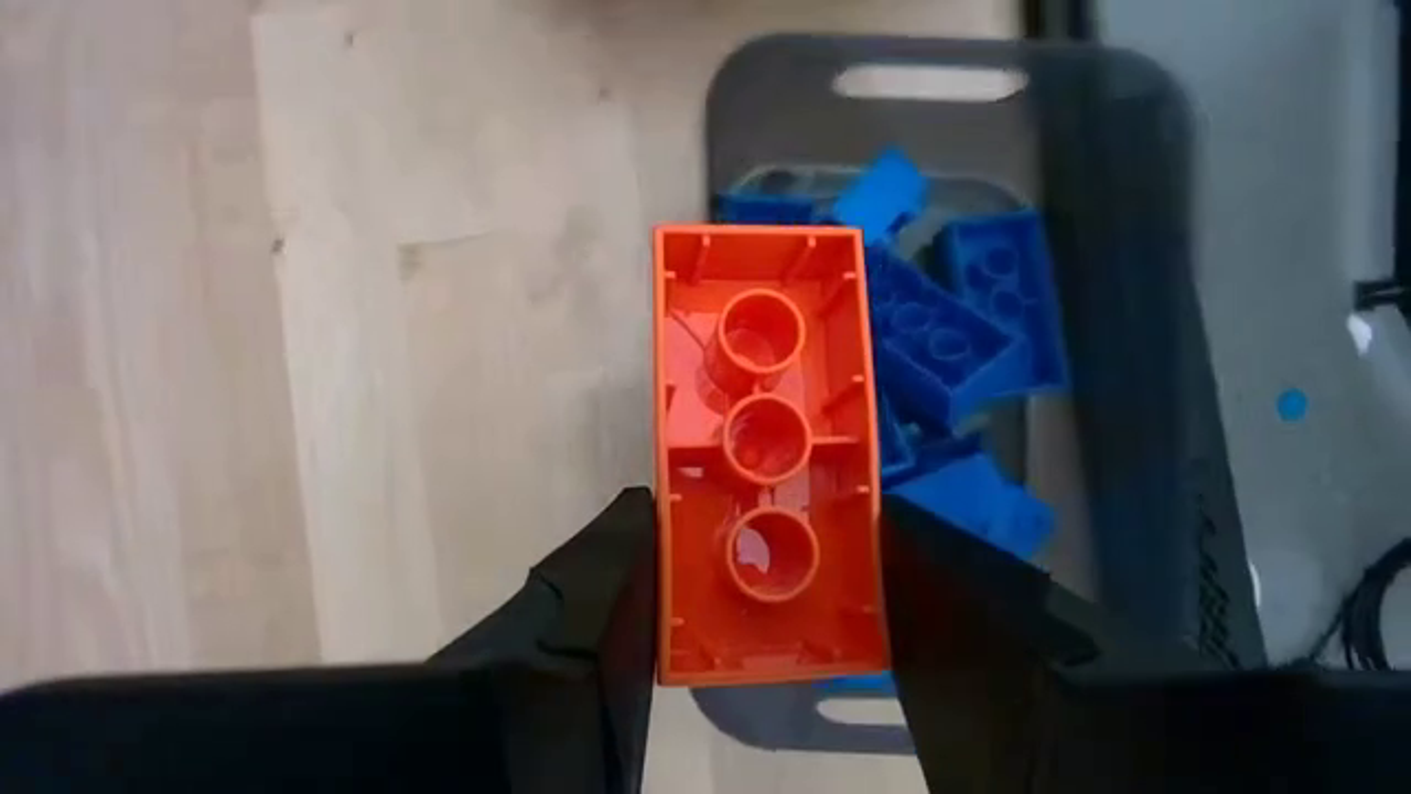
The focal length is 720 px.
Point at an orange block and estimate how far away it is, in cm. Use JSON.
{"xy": [766, 404], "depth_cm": 10.1}
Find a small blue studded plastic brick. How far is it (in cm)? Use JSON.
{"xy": [949, 356], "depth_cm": 23.3}
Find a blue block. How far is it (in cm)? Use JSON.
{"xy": [878, 206], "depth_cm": 24.3}
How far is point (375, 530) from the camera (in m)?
0.271
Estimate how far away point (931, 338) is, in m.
0.231
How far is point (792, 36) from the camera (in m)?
0.199
